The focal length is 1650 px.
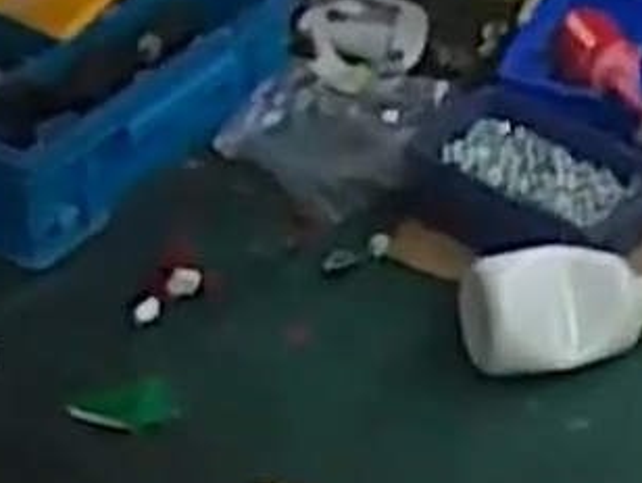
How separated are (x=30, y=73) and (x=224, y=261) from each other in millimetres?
239

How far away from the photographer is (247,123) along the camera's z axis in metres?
1.134

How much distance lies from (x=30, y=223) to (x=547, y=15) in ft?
1.395

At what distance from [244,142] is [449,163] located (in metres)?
0.153

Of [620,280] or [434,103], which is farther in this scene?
[434,103]

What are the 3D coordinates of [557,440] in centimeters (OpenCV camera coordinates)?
(13.1, 11.0, 91.1)

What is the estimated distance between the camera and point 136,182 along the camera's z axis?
3.362ft

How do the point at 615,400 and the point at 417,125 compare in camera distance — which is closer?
the point at 615,400

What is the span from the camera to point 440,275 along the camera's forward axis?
99.8cm

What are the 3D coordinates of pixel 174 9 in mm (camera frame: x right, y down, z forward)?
(-102, -161, 1147)

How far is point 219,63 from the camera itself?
1.113 metres

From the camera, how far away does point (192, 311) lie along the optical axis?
38.10 inches

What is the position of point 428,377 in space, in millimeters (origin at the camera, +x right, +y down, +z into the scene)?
(62, 79, 950)

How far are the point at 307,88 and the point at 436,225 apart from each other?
0.192m

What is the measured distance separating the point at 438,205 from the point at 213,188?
154mm

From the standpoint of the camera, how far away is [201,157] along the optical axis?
1.112 m

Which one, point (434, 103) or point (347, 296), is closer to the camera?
point (347, 296)

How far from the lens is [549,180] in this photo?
40.59 inches

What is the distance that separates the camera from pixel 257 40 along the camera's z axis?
114.9cm

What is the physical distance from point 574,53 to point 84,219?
34.8cm

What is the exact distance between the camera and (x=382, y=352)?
37.78 inches
